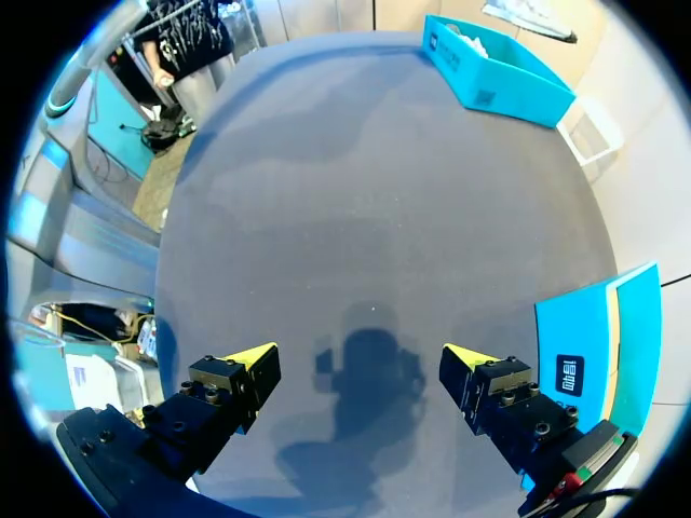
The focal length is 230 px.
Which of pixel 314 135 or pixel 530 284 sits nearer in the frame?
pixel 530 284

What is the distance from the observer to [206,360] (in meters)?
0.072

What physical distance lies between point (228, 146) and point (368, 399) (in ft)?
1.686

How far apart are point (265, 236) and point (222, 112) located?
418 mm

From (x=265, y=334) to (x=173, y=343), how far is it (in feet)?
0.641

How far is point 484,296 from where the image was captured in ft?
0.898

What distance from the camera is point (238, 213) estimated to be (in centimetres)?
32.0

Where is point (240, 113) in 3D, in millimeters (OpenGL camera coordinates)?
(-284, 357, -390)

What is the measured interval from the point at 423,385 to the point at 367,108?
47.6 cm

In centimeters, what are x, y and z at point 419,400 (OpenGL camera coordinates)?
(7.4, -17.2, -24.5)

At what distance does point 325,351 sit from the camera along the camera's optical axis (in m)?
0.266

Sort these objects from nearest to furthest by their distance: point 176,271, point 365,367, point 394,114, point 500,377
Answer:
point 500,377
point 365,367
point 176,271
point 394,114

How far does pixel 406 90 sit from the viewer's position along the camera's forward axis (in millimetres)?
381

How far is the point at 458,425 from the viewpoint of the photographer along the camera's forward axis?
0.760 ft

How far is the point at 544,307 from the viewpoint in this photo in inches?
10.23

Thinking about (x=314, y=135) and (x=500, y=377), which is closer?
(x=500, y=377)

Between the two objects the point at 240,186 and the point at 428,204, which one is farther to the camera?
the point at 240,186

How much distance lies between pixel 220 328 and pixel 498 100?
0.668 meters

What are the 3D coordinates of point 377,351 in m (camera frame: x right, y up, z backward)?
(0.020, -0.105, -0.264)

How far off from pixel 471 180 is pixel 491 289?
6.88 inches

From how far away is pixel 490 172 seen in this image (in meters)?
0.321

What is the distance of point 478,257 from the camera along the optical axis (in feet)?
0.941

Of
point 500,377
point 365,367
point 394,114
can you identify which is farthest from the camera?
point 394,114
